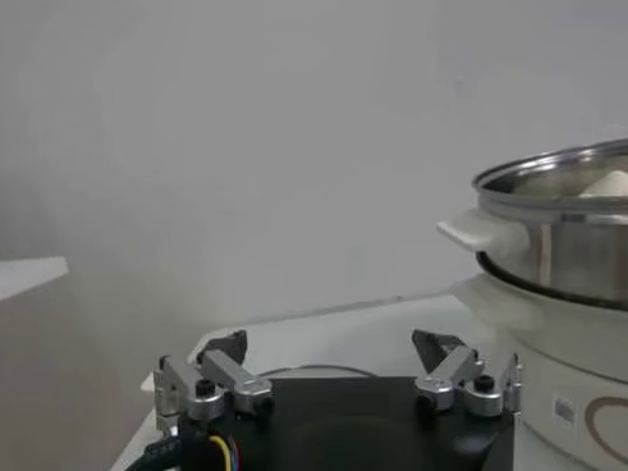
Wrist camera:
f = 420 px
(1) Camera-to-spot at pixel (186, 62) range in cm? Roughly is fine. Number only.
Solution: 64
(2) Kindly provide the distance between the spot at pixel (345, 270) and the spot at pixel (63, 53). [cm] Roughly is fine. Number only.
Solution: 56
(3) Check which of the spot at pixel (114, 370) and the spot at pixel (418, 173) is farther from the camera.
Solution: spot at pixel (114, 370)
(4) How far off is the spot at pixel (345, 270) from whoever took this picture in cm? Roughly is fine. Number only.
Solution: 71
(5) farther from camera: the spot at pixel (555, 296) or the spot at pixel (525, 135)?
Solution: spot at pixel (525, 135)
(6) How far back from the lens is the spot at pixel (63, 53) in cm? Roughly is fine. Number only.
Solution: 64
